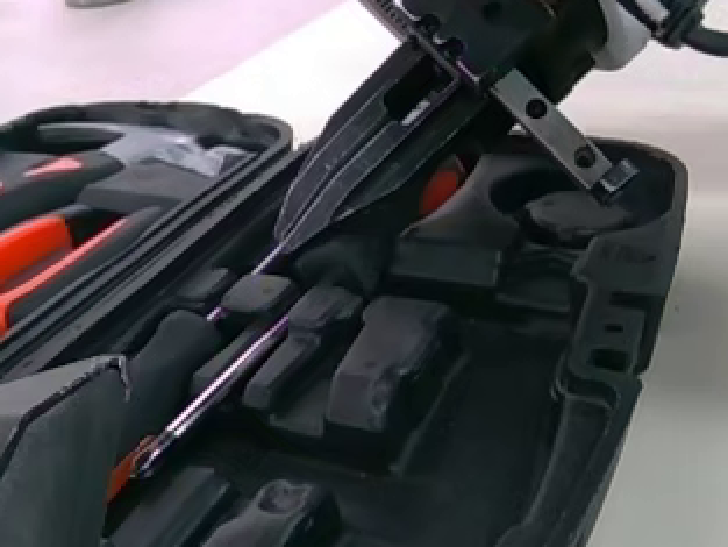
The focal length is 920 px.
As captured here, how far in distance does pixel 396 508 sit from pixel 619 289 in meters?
0.085

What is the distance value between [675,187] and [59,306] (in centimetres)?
18.5

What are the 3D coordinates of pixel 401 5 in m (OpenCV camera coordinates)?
(0.010, -0.069, 0.243)

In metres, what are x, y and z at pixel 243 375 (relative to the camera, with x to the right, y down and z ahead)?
(-0.031, 0.026, 0.235)

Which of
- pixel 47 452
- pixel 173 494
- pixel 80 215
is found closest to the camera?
pixel 47 452

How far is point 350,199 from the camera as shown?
0.870 feet

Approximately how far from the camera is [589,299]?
23.7 centimetres

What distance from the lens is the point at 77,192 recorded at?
337mm

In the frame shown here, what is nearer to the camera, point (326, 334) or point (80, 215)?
point (326, 334)

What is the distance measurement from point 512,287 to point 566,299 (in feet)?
0.051

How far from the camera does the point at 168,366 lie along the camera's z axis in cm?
23.2

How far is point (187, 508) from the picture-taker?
198 millimetres

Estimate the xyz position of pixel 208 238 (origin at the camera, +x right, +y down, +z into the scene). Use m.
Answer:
(-0.048, -0.011, 0.286)

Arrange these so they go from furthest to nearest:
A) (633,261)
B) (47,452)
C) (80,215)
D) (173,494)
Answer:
1. (80,215)
2. (633,261)
3. (173,494)
4. (47,452)

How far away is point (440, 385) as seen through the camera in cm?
23.7

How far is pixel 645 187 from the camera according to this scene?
29.8 cm

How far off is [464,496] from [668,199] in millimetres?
132

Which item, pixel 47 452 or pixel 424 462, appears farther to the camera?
pixel 424 462

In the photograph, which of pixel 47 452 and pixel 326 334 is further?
pixel 326 334

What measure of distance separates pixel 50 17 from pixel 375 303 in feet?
1.789

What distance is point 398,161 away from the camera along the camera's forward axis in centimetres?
26.5

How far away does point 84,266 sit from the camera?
10.72 inches

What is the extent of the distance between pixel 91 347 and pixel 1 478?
17.7 cm
